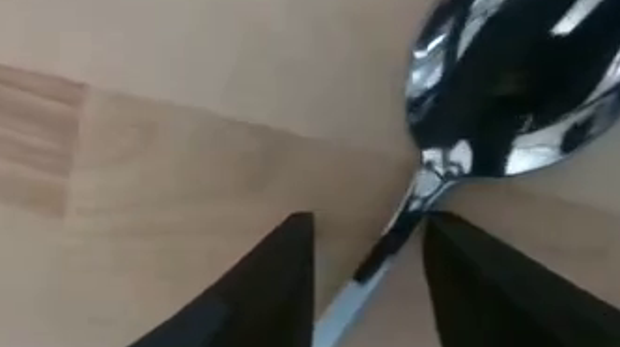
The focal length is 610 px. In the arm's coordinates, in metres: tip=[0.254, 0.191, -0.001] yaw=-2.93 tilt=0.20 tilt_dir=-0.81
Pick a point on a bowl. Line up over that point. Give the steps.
Bowl: pixel (561, 17)
Where the gripper would land: (370, 218)
Offset right in the picture ≈ 0.029 m
Offset up in the picture ≈ 0.039 m
Picture right, in the arm's axes = (cos(yaw), sin(yaw)) = (cos(-2.93), sin(-2.93)) = (-0.978, -0.210)
Picture up, in the arm's axes = (-sin(yaw), cos(yaw)) = (0.210, -0.978)
Move = offset right × picture right + offset up × picture up = 0.029 × (-0.978, -0.210) + 0.039 × (0.210, -0.978) = (-0.020, -0.044) m
Goal = tip + move = (0.254, 0.191) + (-0.020, -0.044) = (0.234, 0.147) m
Length of the move = √((-0.020)² + (-0.044)²) = 0.048 m
Lined up before moving (within 0.02 m)? 0.048 ≥ 0.02, so no
